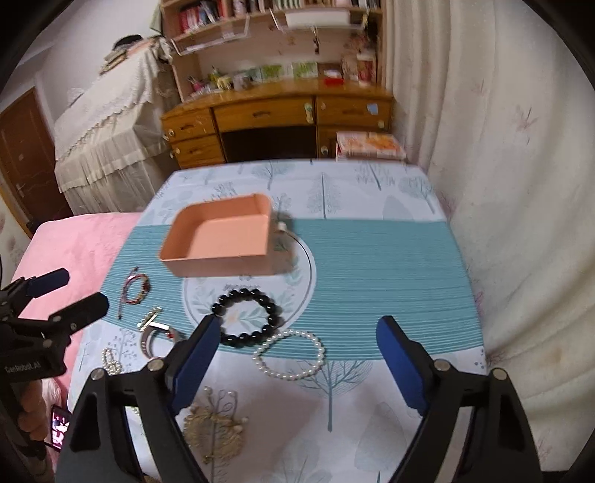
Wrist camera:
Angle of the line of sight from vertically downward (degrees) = 41
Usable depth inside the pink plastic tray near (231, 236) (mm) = 44
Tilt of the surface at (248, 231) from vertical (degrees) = 88
